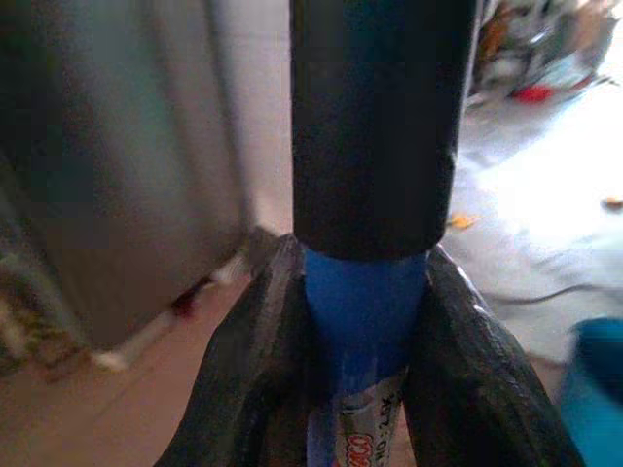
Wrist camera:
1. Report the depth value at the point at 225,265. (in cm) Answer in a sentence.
I'd say 119.0cm.
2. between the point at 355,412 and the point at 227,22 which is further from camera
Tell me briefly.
The point at 227,22, by depth.
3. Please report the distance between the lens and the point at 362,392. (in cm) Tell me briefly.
Somewhere near 7.3cm.
